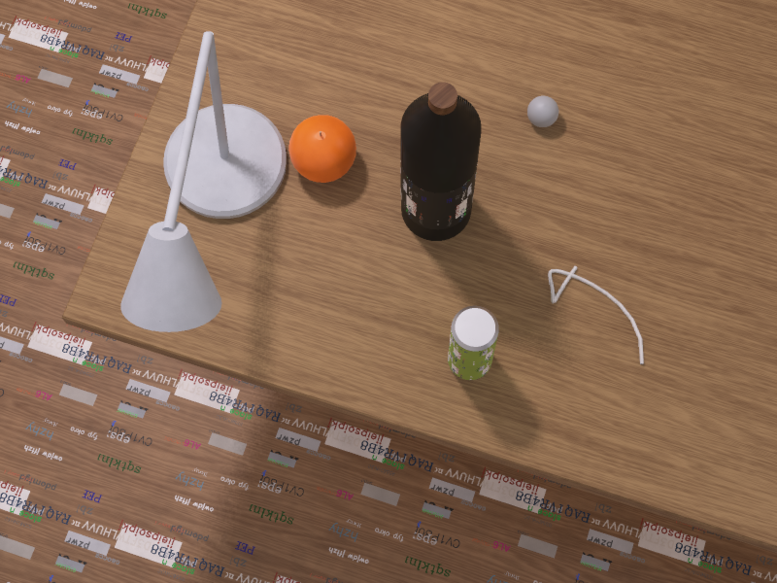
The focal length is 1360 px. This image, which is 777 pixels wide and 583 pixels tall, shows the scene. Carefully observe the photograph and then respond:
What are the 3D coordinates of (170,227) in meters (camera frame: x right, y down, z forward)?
(-0.223, -0.065, 1.390)

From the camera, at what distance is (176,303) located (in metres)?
1.39

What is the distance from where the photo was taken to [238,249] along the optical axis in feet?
5.51

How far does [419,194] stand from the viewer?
5.106 ft

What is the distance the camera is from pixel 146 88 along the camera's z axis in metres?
2.48

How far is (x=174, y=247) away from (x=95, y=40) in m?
1.25

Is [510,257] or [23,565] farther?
[23,565]

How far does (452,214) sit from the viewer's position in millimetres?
1604

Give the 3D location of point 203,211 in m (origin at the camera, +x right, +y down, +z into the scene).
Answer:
(-0.229, -0.099, 1.681)

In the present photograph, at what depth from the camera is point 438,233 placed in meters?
1.66

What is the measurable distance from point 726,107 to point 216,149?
0.65 meters

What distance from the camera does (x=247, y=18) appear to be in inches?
70.19

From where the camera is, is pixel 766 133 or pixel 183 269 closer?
pixel 183 269

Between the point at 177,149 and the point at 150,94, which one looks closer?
the point at 177,149

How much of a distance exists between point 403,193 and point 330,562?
2.712 ft

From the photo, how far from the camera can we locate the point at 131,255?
1.68 metres

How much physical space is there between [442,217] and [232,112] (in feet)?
1.04
